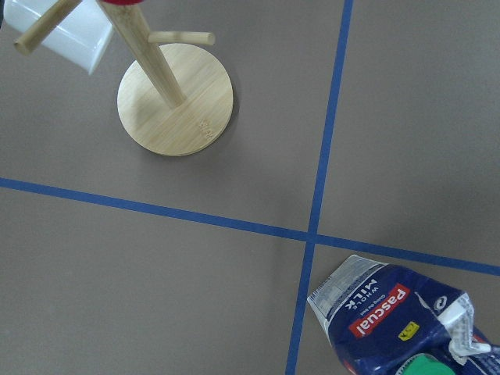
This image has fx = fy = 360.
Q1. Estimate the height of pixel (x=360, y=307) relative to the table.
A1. It's 5.0 inches up.

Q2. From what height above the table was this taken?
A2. The camera is at 15.4 inches.

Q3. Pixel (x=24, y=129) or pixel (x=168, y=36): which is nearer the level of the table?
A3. It's pixel (x=24, y=129).

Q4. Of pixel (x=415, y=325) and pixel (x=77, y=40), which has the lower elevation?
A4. Pixel (x=77, y=40) is lower.

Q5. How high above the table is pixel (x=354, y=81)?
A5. Its height is 0.0 inches.

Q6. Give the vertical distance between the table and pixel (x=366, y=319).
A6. Its height is 5.5 inches.

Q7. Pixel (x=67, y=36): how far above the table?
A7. Its height is 5.6 inches.

